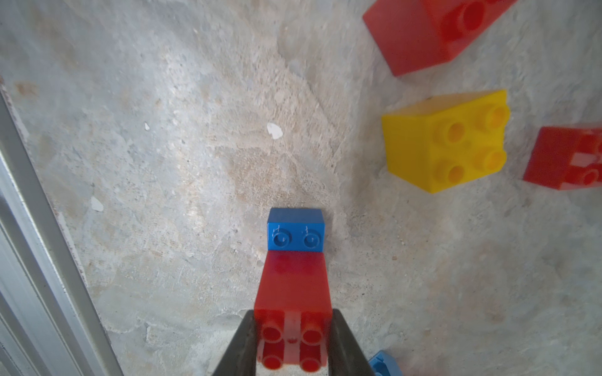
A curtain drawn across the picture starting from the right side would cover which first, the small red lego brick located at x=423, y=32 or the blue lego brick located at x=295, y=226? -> The small red lego brick
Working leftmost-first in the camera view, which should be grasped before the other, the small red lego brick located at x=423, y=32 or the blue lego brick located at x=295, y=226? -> The blue lego brick
